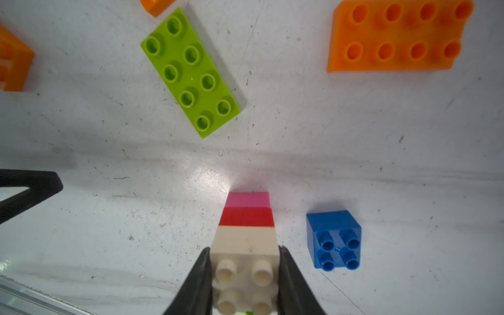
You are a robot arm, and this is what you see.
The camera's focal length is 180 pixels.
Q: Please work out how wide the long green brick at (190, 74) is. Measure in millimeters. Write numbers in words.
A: thirty-one millimetres
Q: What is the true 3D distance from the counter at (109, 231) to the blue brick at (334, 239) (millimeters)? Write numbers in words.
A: one hundred eighty-three millimetres
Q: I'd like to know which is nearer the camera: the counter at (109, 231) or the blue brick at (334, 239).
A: the blue brick
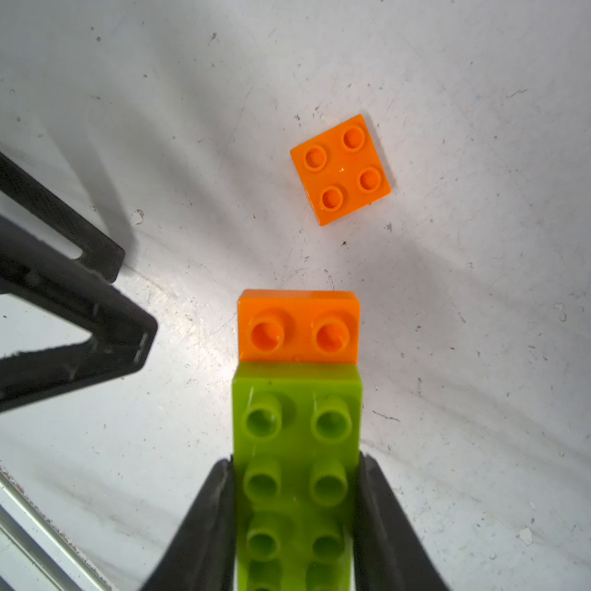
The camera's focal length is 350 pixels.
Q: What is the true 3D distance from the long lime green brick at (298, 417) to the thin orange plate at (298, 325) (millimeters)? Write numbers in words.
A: twenty-one millimetres
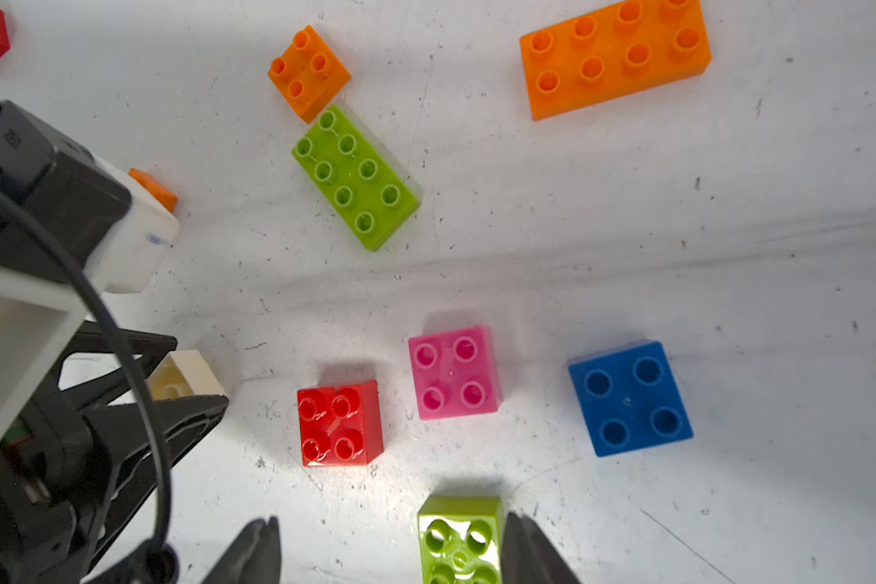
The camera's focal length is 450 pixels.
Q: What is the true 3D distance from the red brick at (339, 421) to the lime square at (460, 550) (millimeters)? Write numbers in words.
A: sixty-seven millimetres
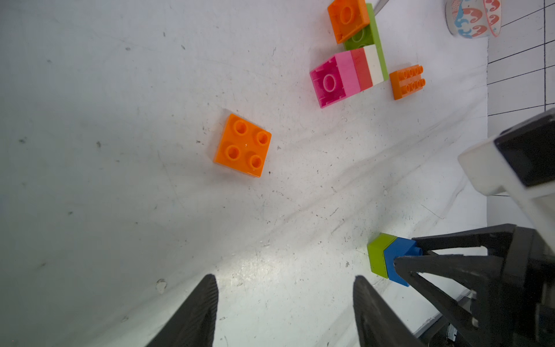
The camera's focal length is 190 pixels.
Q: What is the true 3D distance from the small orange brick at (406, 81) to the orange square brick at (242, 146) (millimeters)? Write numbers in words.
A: two hundred thirty-six millimetres
